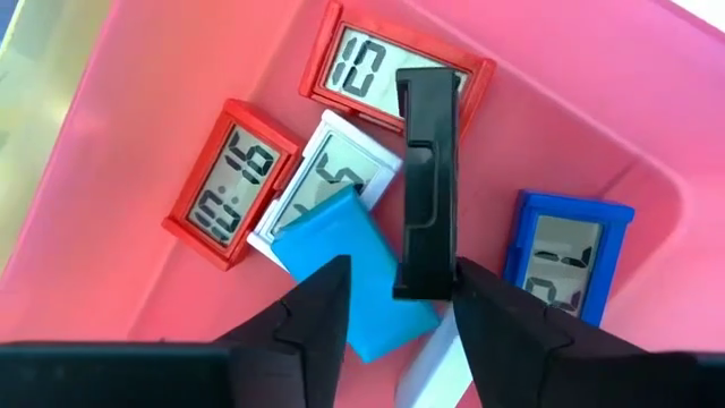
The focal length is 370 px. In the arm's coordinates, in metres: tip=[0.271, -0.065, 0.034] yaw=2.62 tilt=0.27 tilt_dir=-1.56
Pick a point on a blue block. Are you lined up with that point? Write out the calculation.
Blue block: pixel (333, 231)
Spot straight below the gripper: (399, 271)
Offset right in the image ≈ -0.023 m
Offset up in the image ≈ 0.010 m
Image right, in the arm's axes = (cos(yaw), sin(yaw)) = (cos(2.62), sin(2.62)) = (-0.867, 0.498)
Image up, in the arm's axes = (-sin(yaw), cos(yaw)) = (-0.498, -0.867)
Move = offset right · image right + offset up · image up = -0.023 · (-0.867, 0.498) + 0.010 · (-0.498, -0.867) = (0.015, -0.020) m
Goal = tip + move = (0.271, -0.065) + (0.015, -0.020) = (0.286, -0.085) m
Length of the move = √(0.015² + (-0.020)²) = 0.025 m
Lined up (within 0.02 m)? 0.025 ≥ 0.02, so no
